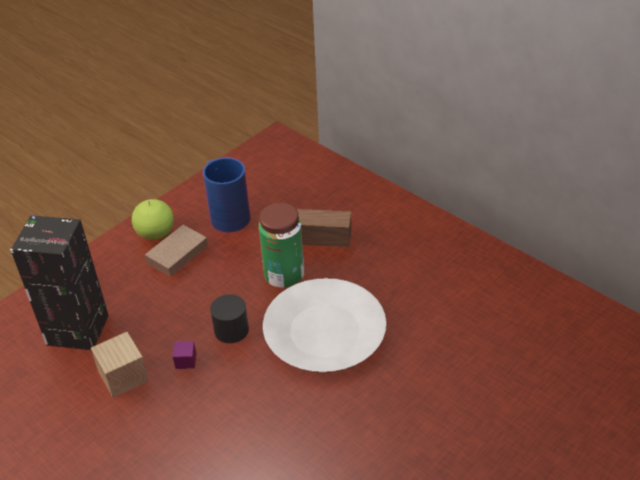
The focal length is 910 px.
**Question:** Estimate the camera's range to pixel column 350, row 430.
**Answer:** around 1.22 m

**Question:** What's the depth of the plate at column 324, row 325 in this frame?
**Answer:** around 1.35 m

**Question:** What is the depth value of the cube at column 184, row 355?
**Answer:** around 1.29 m

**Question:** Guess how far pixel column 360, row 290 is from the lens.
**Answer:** around 1.38 m

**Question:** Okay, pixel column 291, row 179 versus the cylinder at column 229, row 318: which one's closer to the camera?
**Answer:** the cylinder at column 229, row 318

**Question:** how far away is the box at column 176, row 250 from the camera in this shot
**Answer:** around 1.46 m

